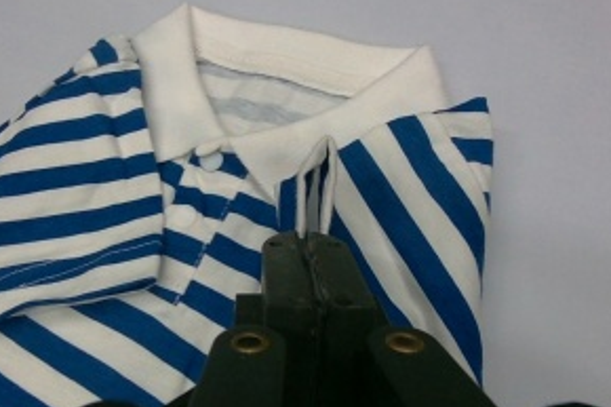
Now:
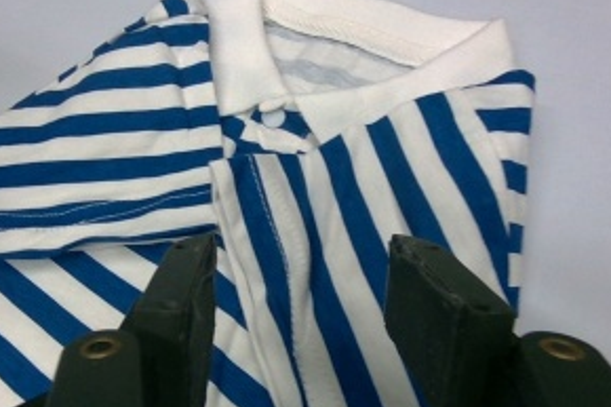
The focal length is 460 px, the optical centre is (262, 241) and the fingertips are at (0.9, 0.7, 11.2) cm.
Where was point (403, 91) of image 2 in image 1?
[337, 124]
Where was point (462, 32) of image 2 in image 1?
[391, 60]
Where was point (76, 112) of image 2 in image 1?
[10, 171]
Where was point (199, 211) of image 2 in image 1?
[138, 265]
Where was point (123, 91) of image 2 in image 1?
[57, 145]
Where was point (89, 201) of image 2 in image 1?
[28, 263]
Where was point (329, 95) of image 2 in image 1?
[264, 134]
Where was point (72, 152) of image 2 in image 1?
[8, 213]
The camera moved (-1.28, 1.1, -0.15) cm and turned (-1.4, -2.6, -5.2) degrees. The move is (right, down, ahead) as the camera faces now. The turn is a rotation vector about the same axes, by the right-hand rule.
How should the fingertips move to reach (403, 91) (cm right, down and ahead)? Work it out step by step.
Same point in image 1: (337, 124)
Lens distortion: small
Without the rotation = (337, 124) rotated by (1.4, 2.6, 5.2) degrees = (370, 119)
Parallax in x = 370 - 403 = -33 px
Pixels from centre = 370 - 262 = 108 px
Depth = (focal length * move right - pixels from centre * move ahead) / parallax = (460 * (-1.28) - 108 * (-0.15)) / (-33) = (-588.8 - (-16.2)) / (-33) = -572.6 / (-33) = 17.4 cm
Right of the camera = (x - centre x) * depth / focal length = (403 - 262) * 17.4 / 460 = 5.3 cm
Down from the camera = (y - centre y) * depth / focal length = (91 - 241) * 17.4 / 460 = -5.7 cm
Offset = (right, down, depth) - fingertips = (5.3, -5.7, 17.4) - (0.9, 0.7, 11.2) = (4.4, -6.4, 6.2) cm
Between the fingers? no
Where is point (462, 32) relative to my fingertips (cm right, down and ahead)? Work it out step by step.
Same point in image 1: (391, 60)
Lens distortion: small
Without the rotation = (391, 60) rotated by (1.4, 2.6, 5.2) degrees = (432, 58)
Parallax in x = 432 - 462 = -30 px
Pixels from centre = 432 - 262 = 170 px
Depth = (focal length * move right - pixels from centre * move ahead) / parallax = (460 * (-1.28) - 170 * (-0.15)) / (-30) = (-588.8 - (-25.5)) / (-30) = -563.3 / (-30) = 18.8 cm
Right of the camera = (x - centre x) * depth / focal length = (462 - 262) * 18.8 / 460 = 8.2 cm
Down from the camera = (y - centre y) * depth / focal length = (32 - 241) * 18.8 / 460 = -8.5 cm
Offset = (right, down, depth) - fingertips = (8.2, -8.5, 18.8) - (0.9, 0.7, 11.2) = (7.3, -9.2, 7.6) cm
Between the fingers? no
